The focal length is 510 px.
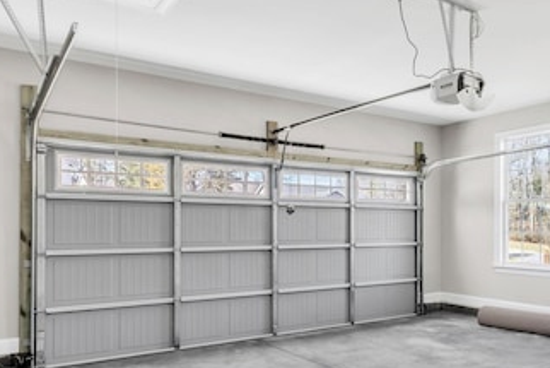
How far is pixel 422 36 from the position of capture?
4606 mm

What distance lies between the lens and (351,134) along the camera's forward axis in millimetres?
7341

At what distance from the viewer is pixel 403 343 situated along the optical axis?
5743mm

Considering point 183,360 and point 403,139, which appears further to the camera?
point 403,139

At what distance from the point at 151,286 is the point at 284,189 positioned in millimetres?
2014

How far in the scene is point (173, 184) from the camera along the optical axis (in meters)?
6.00

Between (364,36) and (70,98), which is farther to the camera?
(70,98)

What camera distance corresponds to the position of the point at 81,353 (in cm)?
539

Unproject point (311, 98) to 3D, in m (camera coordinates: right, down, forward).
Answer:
(0.52, -1.11, 6.93)

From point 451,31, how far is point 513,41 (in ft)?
3.41

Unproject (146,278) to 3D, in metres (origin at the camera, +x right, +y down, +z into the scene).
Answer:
(-1.36, 1.04, 5.79)

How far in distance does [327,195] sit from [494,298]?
2.90m

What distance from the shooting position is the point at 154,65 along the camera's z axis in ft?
19.4

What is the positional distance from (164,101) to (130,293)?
7.00 ft

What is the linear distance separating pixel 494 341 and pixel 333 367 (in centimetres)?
215

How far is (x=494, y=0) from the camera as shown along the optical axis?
3.83 m

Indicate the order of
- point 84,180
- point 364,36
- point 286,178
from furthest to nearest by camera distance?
point 286,178 → point 84,180 → point 364,36

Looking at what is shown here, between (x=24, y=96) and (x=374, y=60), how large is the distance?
3.41 meters

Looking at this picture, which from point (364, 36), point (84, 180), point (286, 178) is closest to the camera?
point (364, 36)

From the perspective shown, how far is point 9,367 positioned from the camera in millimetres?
5147

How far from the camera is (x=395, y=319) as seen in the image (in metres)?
7.32

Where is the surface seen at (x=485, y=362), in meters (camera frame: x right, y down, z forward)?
(2.11, 1.78, 4.73)

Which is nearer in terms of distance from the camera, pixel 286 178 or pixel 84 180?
pixel 84 180
